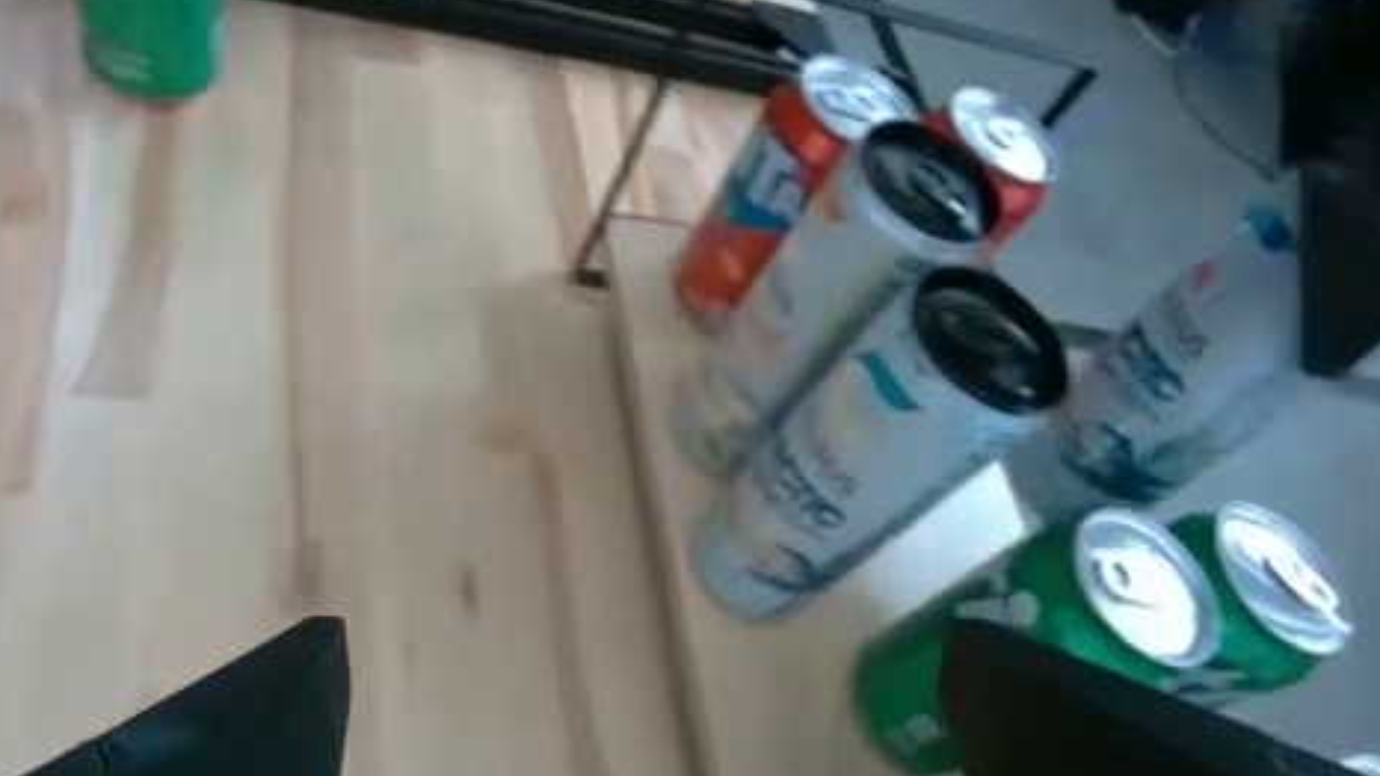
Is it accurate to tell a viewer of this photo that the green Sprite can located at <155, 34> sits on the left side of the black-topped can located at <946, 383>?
Yes

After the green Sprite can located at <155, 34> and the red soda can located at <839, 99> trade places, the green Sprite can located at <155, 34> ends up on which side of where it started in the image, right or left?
Right

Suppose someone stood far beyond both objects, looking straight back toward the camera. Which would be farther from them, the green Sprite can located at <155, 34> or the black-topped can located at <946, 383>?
The black-topped can

